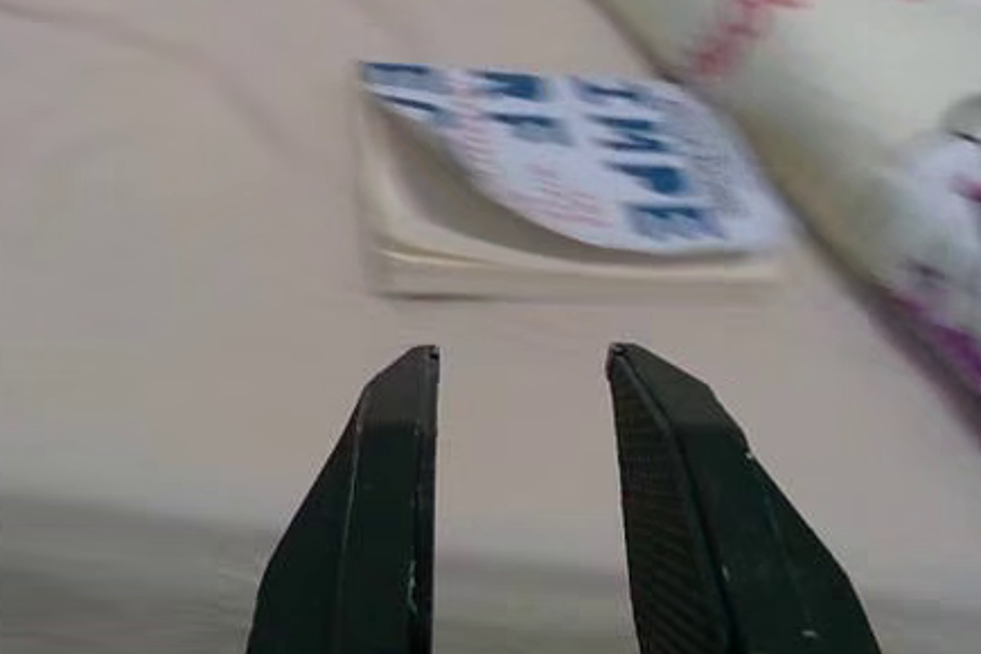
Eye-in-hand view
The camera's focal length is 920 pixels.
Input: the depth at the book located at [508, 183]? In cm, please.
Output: 43.5
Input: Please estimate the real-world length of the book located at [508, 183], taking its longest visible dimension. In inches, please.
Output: 8.3
